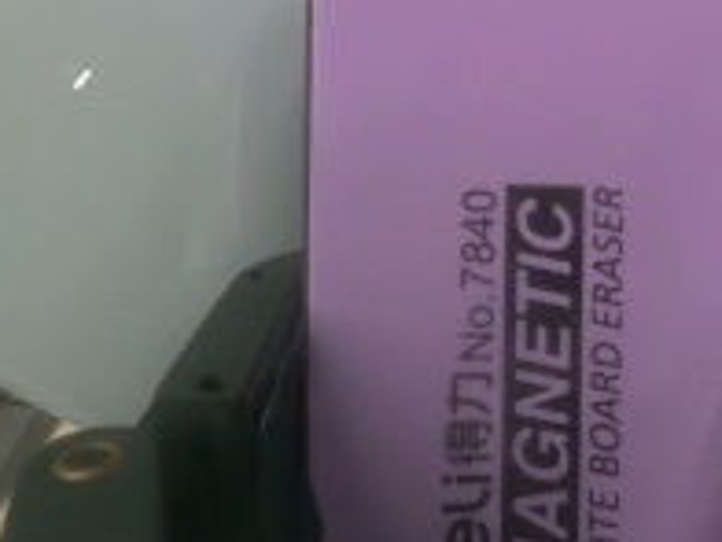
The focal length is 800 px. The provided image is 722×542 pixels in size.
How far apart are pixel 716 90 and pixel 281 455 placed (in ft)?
0.201

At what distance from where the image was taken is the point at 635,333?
3.34 inches

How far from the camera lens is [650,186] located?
0.086 m

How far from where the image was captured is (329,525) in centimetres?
8.5

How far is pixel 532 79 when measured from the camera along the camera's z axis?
86 millimetres

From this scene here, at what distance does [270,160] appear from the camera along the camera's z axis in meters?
0.115

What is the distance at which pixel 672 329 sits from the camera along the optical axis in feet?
0.278

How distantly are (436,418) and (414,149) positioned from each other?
0.029m

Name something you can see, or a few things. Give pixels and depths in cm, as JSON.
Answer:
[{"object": "eraser", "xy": [528, 278], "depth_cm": 8.5}]

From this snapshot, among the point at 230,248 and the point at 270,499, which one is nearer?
the point at 270,499

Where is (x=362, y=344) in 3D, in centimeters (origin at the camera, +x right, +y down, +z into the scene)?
(0.0, 0.8, 8.6)

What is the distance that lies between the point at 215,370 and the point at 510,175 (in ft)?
0.121

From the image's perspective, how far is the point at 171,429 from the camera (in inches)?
2.82

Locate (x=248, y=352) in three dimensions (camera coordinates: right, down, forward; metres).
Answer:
(-0.010, 0.008, 0.078)

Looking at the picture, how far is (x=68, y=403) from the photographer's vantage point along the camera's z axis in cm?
10.2
